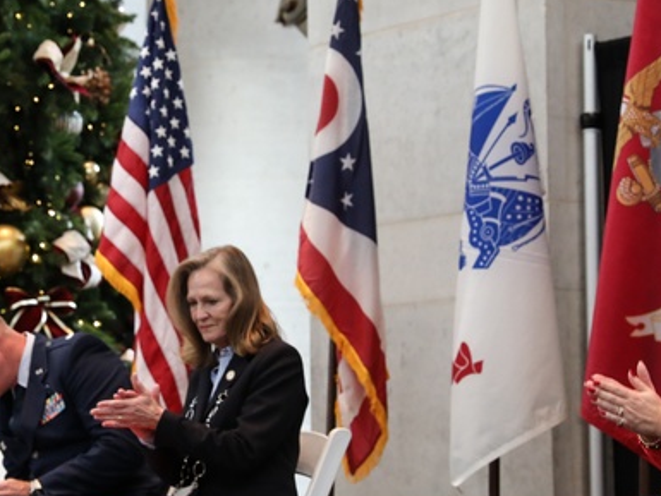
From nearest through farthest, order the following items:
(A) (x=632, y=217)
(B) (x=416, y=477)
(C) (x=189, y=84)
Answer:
(A) (x=632, y=217), (B) (x=416, y=477), (C) (x=189, y=84)

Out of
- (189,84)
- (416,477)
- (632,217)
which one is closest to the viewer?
(632,217)

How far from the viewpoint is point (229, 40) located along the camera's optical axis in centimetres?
1325

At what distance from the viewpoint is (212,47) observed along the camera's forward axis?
13.2 meters

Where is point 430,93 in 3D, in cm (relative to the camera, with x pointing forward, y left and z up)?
(686, -30, 47)

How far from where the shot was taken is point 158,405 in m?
5.06

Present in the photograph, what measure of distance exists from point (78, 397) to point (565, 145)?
1704 mm

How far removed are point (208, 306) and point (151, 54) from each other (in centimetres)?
181

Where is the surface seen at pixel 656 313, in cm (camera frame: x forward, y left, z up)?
(575, -82, -16)

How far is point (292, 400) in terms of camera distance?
5.27 meters

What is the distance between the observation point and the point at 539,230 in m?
6.08

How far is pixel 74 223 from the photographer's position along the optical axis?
23.1 ft

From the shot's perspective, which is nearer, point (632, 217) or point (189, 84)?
point (632, 217)

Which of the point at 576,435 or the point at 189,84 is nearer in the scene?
the point at 576,435

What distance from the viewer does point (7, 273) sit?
6836mm

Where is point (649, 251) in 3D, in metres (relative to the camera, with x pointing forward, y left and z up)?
(5.75, -0.80, -0.01)

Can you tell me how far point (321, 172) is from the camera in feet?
21.2

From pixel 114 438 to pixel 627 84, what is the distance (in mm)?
1593

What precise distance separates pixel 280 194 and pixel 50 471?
7.44 meters

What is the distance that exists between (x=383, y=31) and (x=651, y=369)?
1.80 meters

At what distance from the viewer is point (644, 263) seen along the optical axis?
5738 millimetres

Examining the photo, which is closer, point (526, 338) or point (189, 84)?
point (526, 338)

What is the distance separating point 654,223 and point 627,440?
1.43 m
